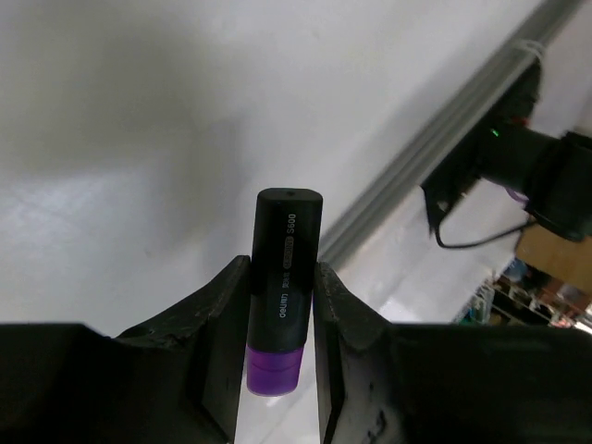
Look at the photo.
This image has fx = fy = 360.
(1) From the camera, how far is the spot at (464, 23)?
A. 0.161 metres B. 0.094 metres C. 0.277 metres
Solution: C.
(2) Which one is closer to the lens, the spot at (560, 186) or the spot at (208, 92), in this image?
A. the spot at (560, 186) B. the spot at (208, 92)
Solution: B.
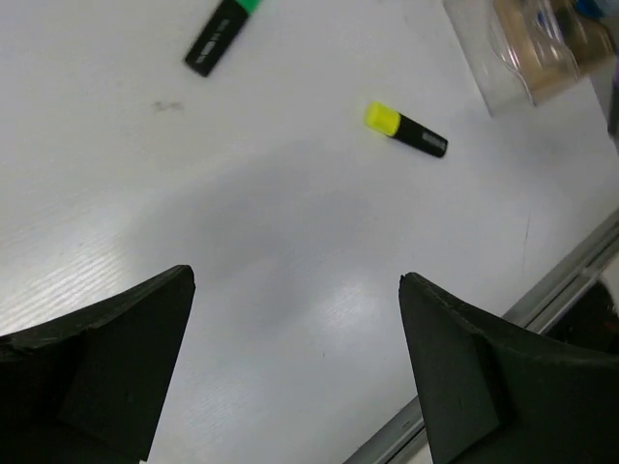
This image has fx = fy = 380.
(3) From the camera, how far is the spot at (212, 407)?
A. 0.578 metres B. 0.339 metres C. 0.988 metres
Solution: B.
(4) Which one is closer to the lens, the spot at (449, 308) or the spot at (157, 131), in this image?
A. the spot at (157, 131) B. the spot at (449, 308)
Solution: B.
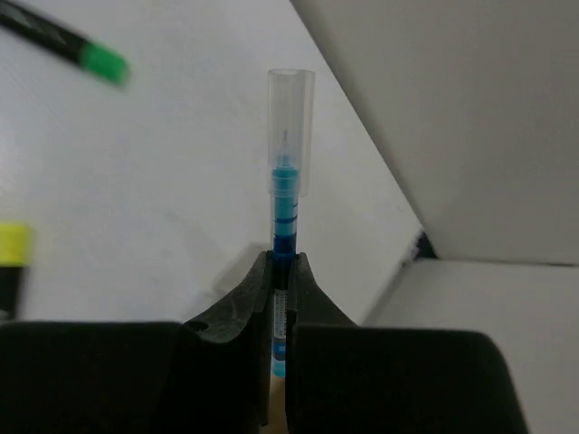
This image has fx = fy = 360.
(5) From the camera, how far is the spot at (53, 281)?
A. 0.309 metres B. 1.192 metres C. 0.607 metres
Solution: A.
(6) Which one is closer to the lens, the spot at (546, 327) or the spot at (222, 325), in this image?
A. the spot at (222, 325) B. the spot at (546, 327)
Solution: A.
